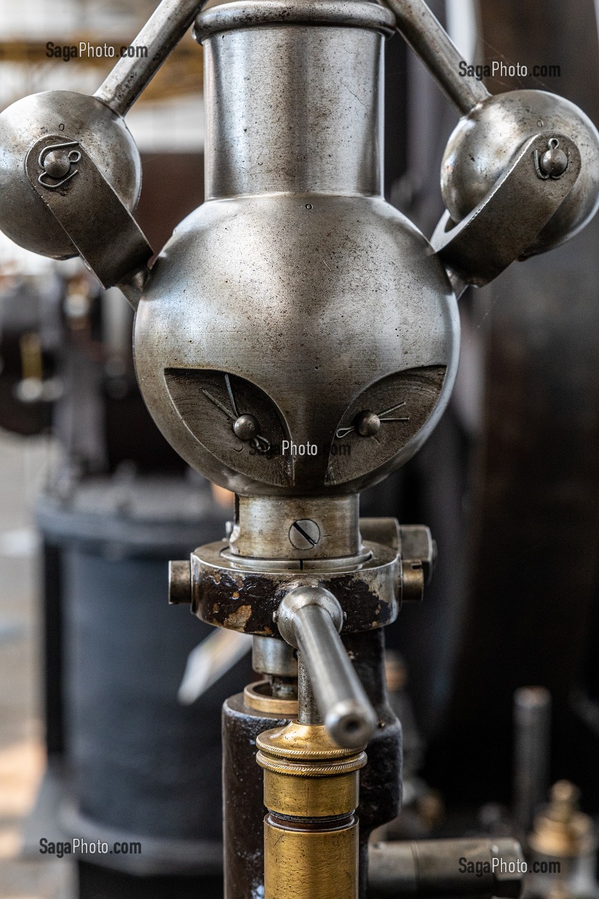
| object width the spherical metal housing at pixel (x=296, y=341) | 8.2 inches. |
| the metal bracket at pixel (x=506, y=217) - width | 1.7 inches. |
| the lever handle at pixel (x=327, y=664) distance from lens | 36.2 inches. |
